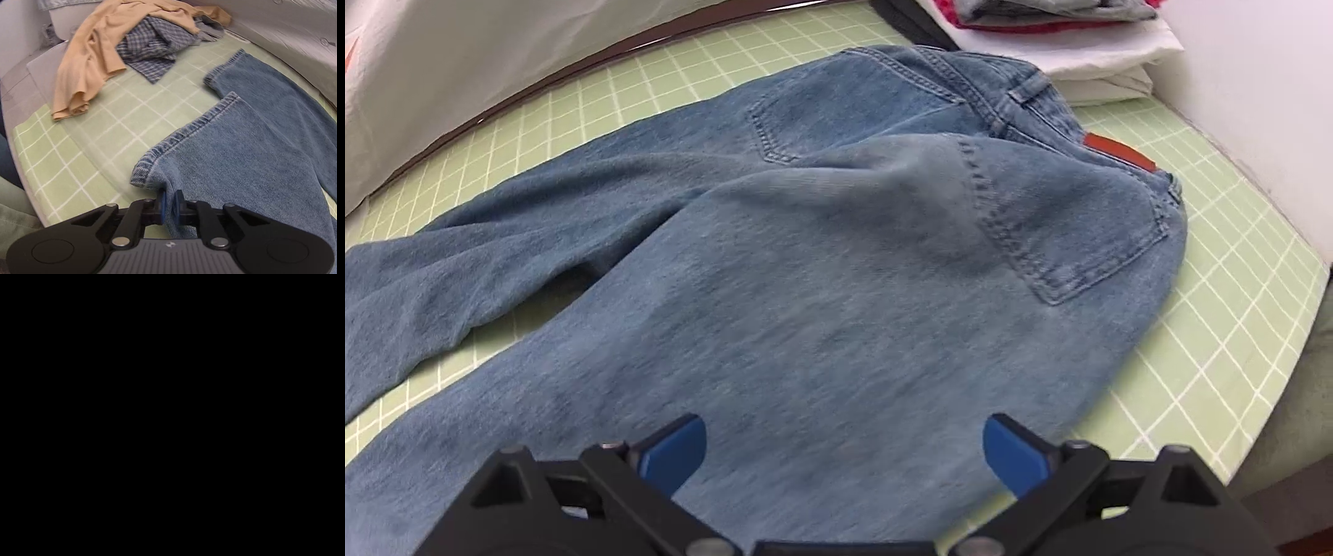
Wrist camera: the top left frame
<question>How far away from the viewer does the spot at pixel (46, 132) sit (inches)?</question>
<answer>8.0 inches</answer>
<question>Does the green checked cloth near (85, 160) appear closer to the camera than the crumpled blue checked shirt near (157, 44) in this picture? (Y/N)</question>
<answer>Y</answer>
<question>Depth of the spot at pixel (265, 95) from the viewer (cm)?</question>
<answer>28.0 centimetres</answer>
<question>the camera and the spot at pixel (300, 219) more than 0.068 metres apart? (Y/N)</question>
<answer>Y</answer>
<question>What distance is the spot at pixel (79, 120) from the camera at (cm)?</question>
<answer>21.7 centimetres</answer>
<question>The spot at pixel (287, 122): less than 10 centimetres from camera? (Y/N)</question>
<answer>N</answer>
